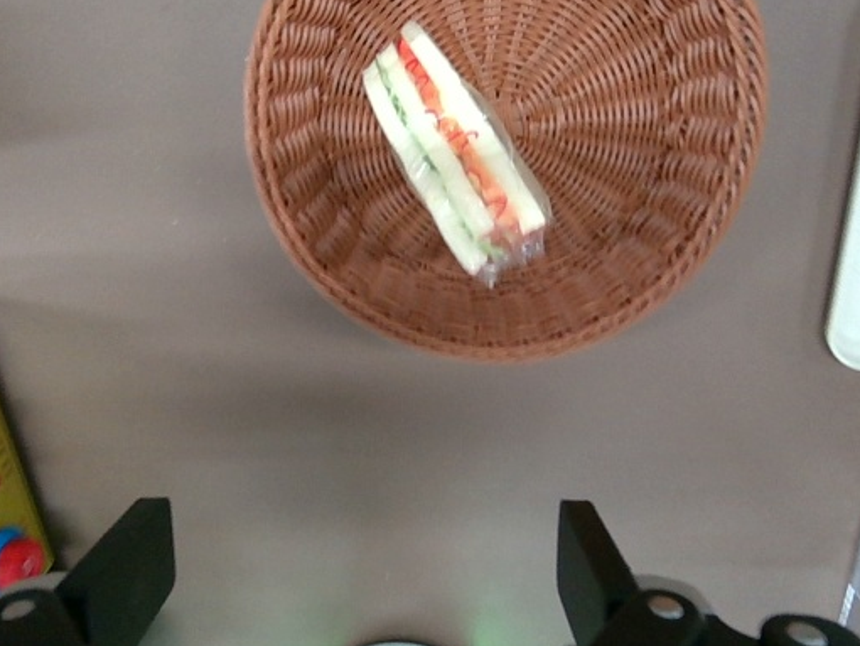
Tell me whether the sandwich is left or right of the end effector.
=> right
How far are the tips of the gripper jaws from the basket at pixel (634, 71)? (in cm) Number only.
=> 32.7
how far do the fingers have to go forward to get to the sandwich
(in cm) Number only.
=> 18.7
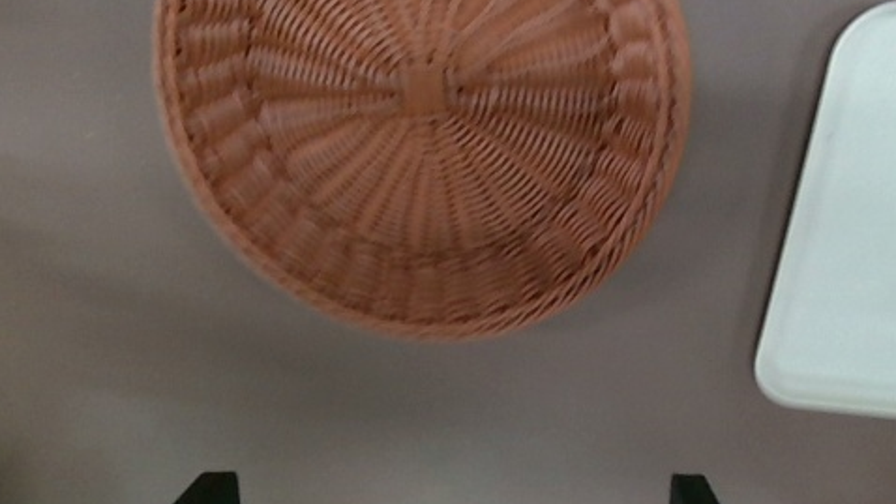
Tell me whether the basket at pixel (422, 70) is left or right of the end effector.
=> left
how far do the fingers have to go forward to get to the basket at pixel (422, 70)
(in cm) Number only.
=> 28.7
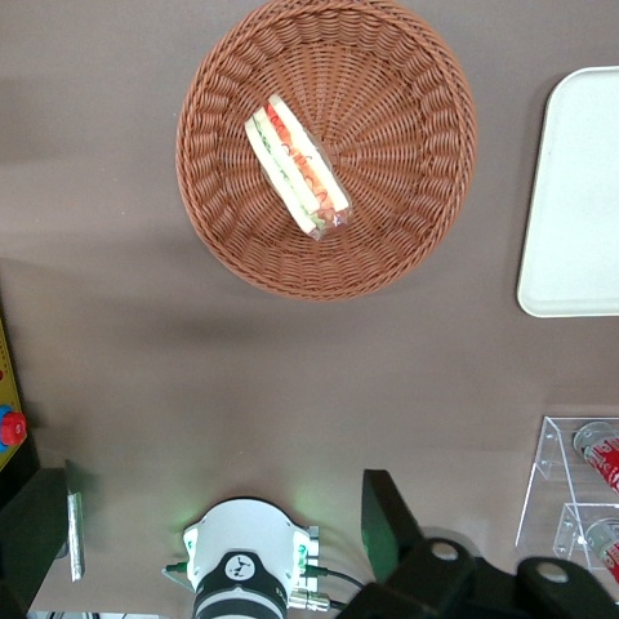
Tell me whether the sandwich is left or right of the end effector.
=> right
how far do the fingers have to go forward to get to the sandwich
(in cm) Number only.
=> 32.6
